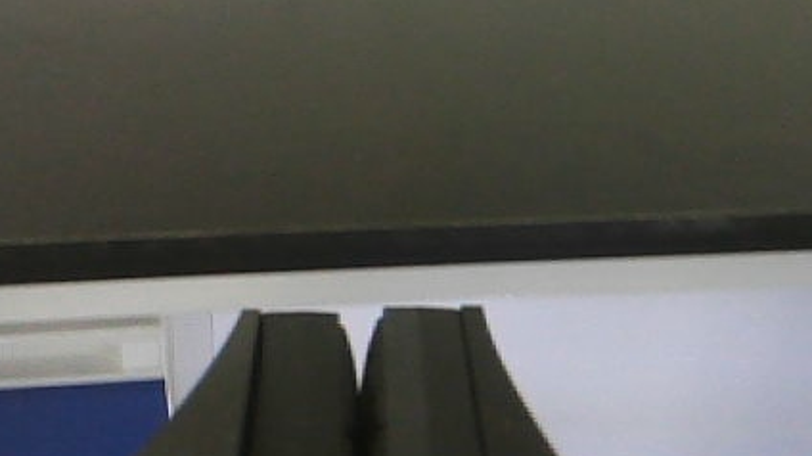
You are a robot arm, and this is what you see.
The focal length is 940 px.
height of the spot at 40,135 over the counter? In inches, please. 0.0
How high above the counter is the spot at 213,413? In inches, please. 6.6
